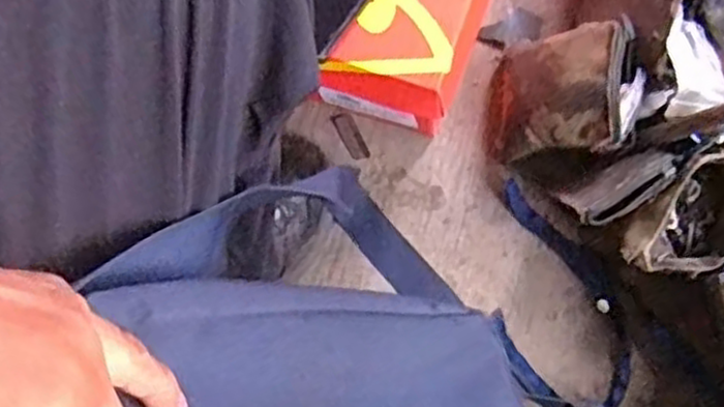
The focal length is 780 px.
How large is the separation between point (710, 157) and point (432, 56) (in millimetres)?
224

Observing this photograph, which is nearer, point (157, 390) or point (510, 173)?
point (157, 390)

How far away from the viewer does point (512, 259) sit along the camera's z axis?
64.9 centimetres

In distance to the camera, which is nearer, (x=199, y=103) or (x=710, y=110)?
(x=199, y=103)

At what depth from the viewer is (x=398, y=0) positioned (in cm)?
58.1

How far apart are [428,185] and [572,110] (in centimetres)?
13.9

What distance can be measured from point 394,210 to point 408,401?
1.039 feet

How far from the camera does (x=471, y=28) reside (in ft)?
2.052

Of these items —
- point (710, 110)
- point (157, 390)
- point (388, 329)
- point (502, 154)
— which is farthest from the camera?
point (502, 154)

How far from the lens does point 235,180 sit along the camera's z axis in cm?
35.0

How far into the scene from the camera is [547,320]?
63.3 cm

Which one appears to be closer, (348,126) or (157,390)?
(157,390)

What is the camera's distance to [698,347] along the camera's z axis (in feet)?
1.972

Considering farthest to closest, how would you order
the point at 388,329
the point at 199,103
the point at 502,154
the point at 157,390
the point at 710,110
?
the point at 502,154, the point at 710,110, the point at 388,329, the point at 199,103, the point at 157,390

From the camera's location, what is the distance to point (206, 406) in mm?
300

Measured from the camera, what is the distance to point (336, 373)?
342 mm

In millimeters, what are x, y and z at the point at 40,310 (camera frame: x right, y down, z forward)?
(-84, 28, 215)

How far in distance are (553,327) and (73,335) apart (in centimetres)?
48.4

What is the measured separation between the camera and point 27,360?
0.649ft

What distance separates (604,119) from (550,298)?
0.514ft

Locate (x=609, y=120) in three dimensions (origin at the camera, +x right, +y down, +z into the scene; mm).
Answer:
(190, -64, 584)

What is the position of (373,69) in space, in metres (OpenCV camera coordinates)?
(0.009, -0.096, 0.570)

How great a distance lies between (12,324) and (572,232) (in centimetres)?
51.2
